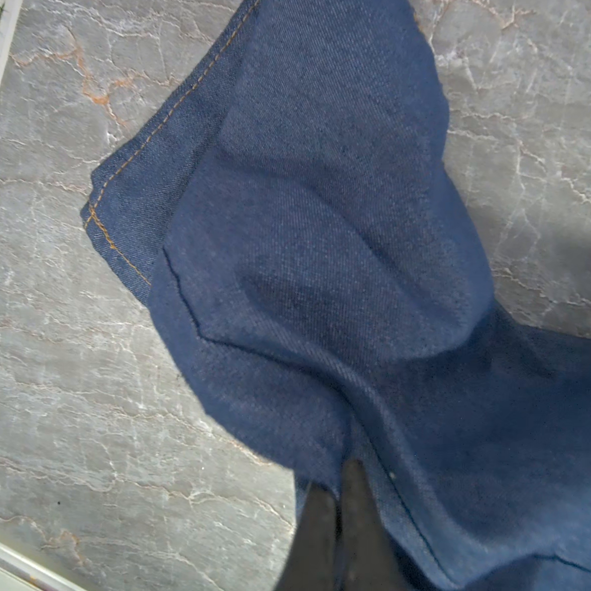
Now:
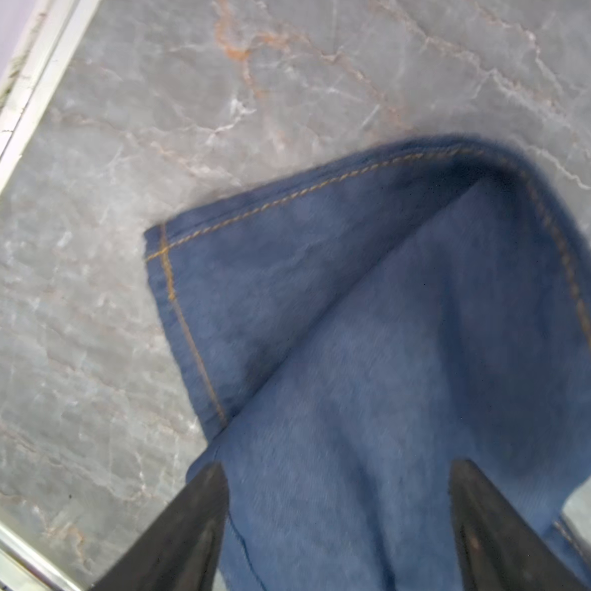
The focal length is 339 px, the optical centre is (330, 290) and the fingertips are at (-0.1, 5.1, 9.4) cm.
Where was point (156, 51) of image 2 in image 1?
[45, 115]
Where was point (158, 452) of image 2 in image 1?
[120, 438]
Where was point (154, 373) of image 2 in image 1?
[101, 369]
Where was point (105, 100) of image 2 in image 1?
[17, 162]
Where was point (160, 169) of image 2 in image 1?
[67, 201]
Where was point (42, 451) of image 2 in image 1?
[27, 467]
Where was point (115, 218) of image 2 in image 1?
[43, 249]
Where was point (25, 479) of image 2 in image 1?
[19, 498]
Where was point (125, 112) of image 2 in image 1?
[33, 166]
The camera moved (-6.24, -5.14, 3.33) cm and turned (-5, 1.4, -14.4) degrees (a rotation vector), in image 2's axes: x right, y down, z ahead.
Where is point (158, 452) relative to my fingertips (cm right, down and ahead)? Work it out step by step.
Match in image 1: (120, 438)
Lens distortion: small
Without the rotation = (120, 438) rotated by (5, -1.4, 14.4) degrees = (88, 350)
Disparity in y = 350 - 452 = -102 px
Pixels from centre = 350 - 290 = 60 px
Depth = (focal length * move down - pixels from centre * move ahead) / disparity = (339 * (-5.14) - 60 * 3.33) / (-102) = (-1742.46 - 199.8) / (-102) = -1942.26 / (-102) = 19.0 cm
Right of the camera ~ -9.6 cm
Down from the camera ~ 8.5 cm
Offset = (right, down, depth) - fingertips = (-9.6, 8.5, 19.0) - (-0.1, 5.1, 9.4) = (-9.5, 3.4, 9.6) cm
Would the fingertips close on that exact spot? no
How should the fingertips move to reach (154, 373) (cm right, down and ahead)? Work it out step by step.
Match in image 1: (101, 369)
Lens distortion: small
Without the rotation = (101, 369) rotated by (5, -1.4, 14.4) degrees = (82, 279)
Disparity in y = 279 - 373 = -94 px
Pixels from centre = 279 - 290 = -11 px
Depth = (focal length * move down - pixels from centre * move ahead) / disparity = (339 * (-5.14) - (-11) * 3.33) / (-94) = (-1742.46 - (-36.63)) / (-94) = -1705.83 / (-94) = 18.1 cm
Right of the camera ~ -9.4 cm
Down from the camera ~ 4.2 cm
Offset = (right, down, depth) - fingertips = (-9.4, 4.2, 18.1) - (-0.1, 5.1, 9.4) = (-9.3, -0.9, 8.7) cm
Would the fingertips close on that exact spot? no
